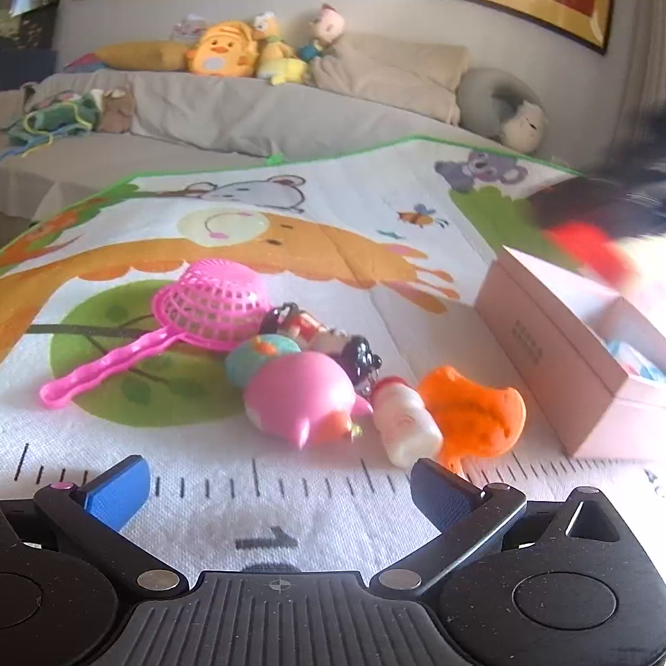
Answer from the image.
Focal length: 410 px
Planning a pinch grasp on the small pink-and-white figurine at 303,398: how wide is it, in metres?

About 0.044 metres, judging by the image.

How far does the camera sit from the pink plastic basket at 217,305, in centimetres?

Estimated at 22.9 centimetres.

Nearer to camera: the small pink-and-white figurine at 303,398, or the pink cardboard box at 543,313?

The small pink-and-white figurine, by the look of it.

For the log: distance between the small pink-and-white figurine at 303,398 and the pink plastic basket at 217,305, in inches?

3.5 inches or so.

